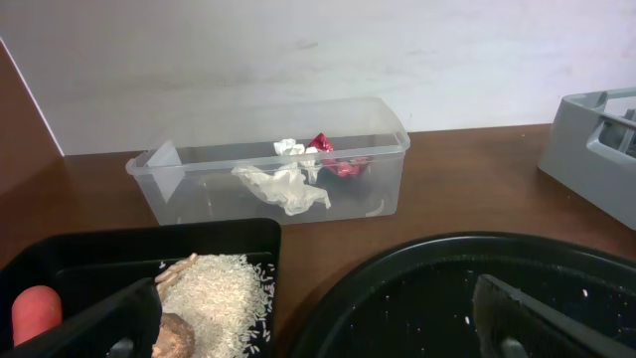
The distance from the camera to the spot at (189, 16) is 50.8 centimeters.
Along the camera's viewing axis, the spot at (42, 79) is 55.4 centimeters out.
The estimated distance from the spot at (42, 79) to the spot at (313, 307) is 61.5 centimeters.
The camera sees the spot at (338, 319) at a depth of 27.1 centimeters.
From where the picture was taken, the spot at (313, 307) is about 29.3 centimeters away.
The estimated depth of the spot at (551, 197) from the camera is 40.7 centimeters.
